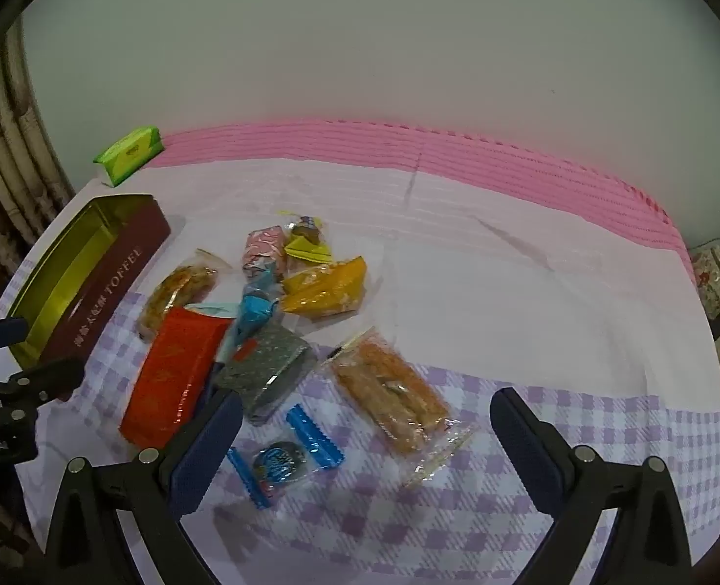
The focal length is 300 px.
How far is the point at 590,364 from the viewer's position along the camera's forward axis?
192 mm

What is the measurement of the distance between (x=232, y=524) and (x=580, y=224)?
0.465 meters

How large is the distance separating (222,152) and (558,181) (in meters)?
0.527

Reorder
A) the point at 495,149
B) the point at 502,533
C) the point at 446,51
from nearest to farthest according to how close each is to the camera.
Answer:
the point at 502,533 < the point at 446,51 < the point at 495,149

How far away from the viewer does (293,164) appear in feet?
1.195

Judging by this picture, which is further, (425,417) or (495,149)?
(495,149)

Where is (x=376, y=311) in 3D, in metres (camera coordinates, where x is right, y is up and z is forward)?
(0.012, -0.014, 0.228)

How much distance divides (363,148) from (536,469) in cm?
41.2

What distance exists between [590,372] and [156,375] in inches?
12.96

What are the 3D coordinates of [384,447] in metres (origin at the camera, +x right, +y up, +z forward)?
(0.015, -0.095, 0.166)

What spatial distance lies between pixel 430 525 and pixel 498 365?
0.399 ft

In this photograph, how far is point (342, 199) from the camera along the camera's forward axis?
0.313 metres

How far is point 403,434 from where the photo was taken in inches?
6.29

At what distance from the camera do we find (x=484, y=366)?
0.651 ft

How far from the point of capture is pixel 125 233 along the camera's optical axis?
22.7 centimetres

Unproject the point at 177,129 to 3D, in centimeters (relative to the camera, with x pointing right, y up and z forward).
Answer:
(-37.2, 33.5, 46.1)

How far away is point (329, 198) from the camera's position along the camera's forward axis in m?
0.315

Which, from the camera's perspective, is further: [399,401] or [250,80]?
[250,80]

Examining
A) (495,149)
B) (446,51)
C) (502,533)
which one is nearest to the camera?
(502,533)

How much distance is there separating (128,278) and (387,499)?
0.999 ft

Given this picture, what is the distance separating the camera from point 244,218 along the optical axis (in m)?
0.298

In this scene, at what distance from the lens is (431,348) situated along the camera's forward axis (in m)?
0.208

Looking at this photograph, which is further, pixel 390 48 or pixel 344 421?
pixel 390 48
